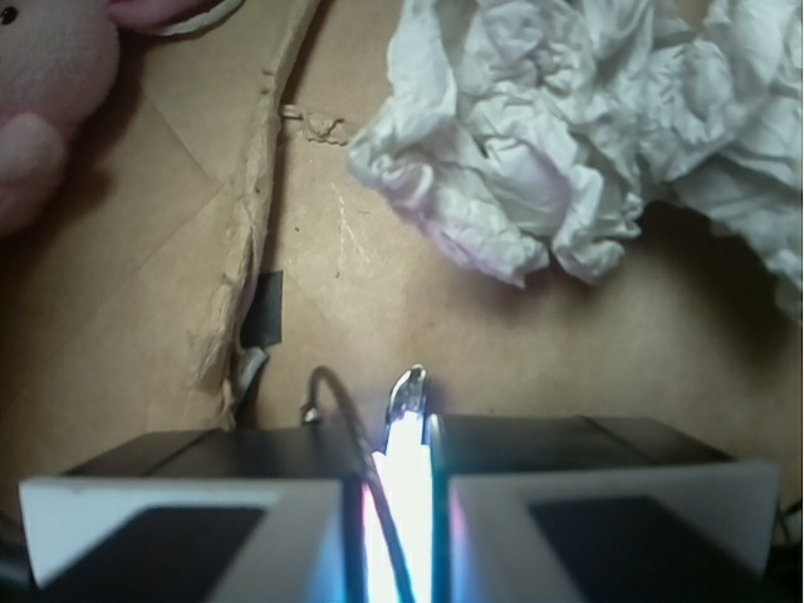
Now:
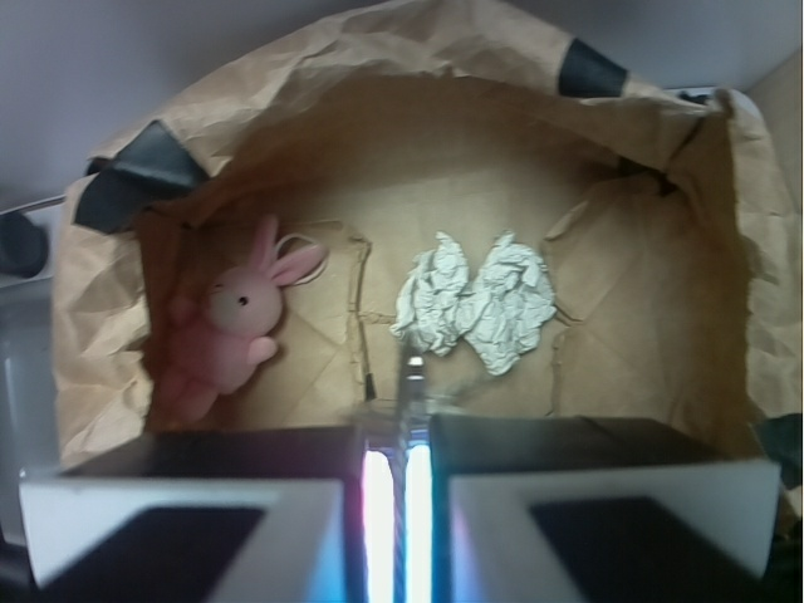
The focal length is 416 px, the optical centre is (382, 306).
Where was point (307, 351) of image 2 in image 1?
[150, 191]
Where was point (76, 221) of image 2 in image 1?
out of view
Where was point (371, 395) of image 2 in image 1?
[262, 329]
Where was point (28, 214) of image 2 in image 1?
out of view
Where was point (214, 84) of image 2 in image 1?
out of view
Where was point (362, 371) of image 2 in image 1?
[246, 250]
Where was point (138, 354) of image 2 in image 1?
out of view
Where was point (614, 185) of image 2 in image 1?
out of view
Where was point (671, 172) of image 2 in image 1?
out of view
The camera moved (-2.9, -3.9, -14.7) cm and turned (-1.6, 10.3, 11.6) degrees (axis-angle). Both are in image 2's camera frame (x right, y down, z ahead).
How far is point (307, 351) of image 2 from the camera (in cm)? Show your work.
In image 1: (150, 191)
Lens distortion: small
Corrected for the turn = (150, 191) rotated by (1.6, -10.3, -11.6) degrees = (14, 226)
Parallax in x = 14 − 307 = -293 px
Pixels from centre = 14 − 382 = -368 px
Depth = (focal length × move right − pixels from centre × move ahead) / parallax = (416 × (-2.9) − (-368) × (-14.7)) / (-293) = (-1206.4 − 5409.6) / (-293) = -6616 / (-293) = 22.6 cm
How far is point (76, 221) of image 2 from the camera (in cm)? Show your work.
In image 1: out of view, so can't triangulate
Depth by eye ≈ 11.5 cm
